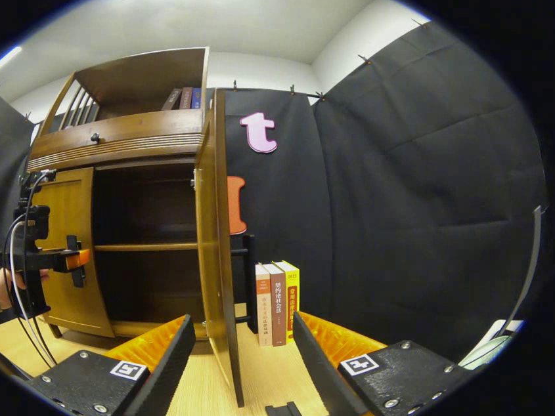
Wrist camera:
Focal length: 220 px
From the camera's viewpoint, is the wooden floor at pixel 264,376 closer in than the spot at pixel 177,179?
yes
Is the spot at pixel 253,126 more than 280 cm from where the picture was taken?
no
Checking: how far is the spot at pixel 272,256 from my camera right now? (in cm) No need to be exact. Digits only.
104
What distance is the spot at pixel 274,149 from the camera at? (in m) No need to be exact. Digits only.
1.14
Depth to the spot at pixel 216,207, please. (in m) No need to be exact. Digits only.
0.19
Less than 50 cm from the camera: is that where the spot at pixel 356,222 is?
no
